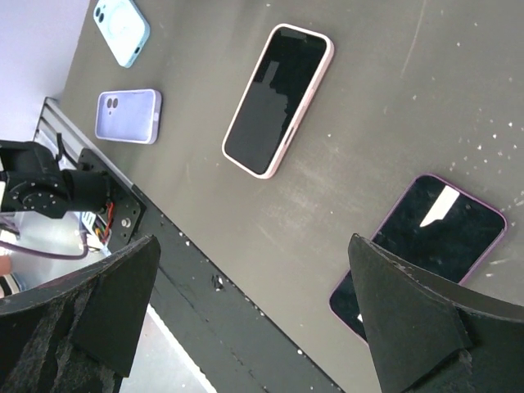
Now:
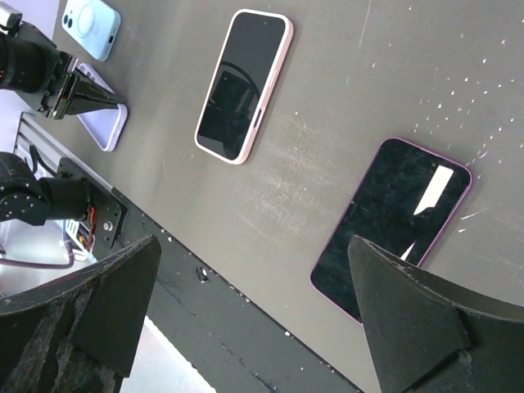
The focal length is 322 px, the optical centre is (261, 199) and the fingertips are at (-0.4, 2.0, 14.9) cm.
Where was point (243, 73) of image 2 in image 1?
[278, 88]
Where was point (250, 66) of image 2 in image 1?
[285, 83]
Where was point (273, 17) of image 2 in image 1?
[314, 36]
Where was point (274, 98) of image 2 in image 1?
[308, 118]
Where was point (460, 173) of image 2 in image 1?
[494, 219]
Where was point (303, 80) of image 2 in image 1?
[339, 103]
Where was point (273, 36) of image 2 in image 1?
[312, 55]
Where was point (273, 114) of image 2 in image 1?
[304, 133]
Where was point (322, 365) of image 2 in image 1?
[333, 387]
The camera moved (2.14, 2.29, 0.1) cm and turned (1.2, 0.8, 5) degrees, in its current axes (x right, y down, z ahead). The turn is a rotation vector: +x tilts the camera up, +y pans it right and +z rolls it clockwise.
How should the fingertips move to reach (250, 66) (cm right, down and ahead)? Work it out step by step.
Match in image 1: (285, 83)
Lens distortion: small
With the camera's turn undone = (285, 83) rotated by (-1.2, -0.8, -5) degrees = (271, 89)
Disparity in y = 89 − 66 = 23 px
Pixels from centre = 89 − 199 = -110 px
Depth = (focal length × move down − pixels from centre × move ahead) / disparity = (322 × 2.29 − (-110) × 0.1) / 23 = (737.38 − (-11)) / 23 = 748.38 / 23 = 32.5 cm
Right of the camera = (x − centre x) × depth / focal length = (250 − 261) × 32.5 / 322 = -1.1 cm
Down from the camera = (y − centre y) × depth / focal length = (66 − 199) × 32.5 / 322 = -13.4 cm
Offset = (right, down, depth) − fingertips = (-1.1, -13.4, 32.5) − (-0.4, 2.0, 14.9) = (-0.7, -15.4, 17.6) cm
Between the fingers? no
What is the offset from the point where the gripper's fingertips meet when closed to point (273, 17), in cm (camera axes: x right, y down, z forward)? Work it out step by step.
Match in image 1: (314, 36)
Lens distortion: small
With the camera's turn undone = (314, 36) rotated by (-1.2, -0.8, -5) degrees = (295, 41)
Disparity in y = 41 − 17 = 24 px
Pixels from centre = 41 − 199 = -158 px
Depth = (focal length × move down − pixels from centre × move ahead) / disparity = (322 × 2.29 − (-158) × 0.1) / 24 = (737.38 − (-15.8)) / 24 = 753.18 / 24 = 31.4 cm
Right of the camera ≈ 1.2 cm
Down from the camera ≈ -17.9 cm
Offset = (right, down, depth) − fingertips = (1.2, -17.9, 31.4) − (-0.4, 2.0, 14.9) = (1.6, -19.9, 16.5) cm
Between the fingers? no
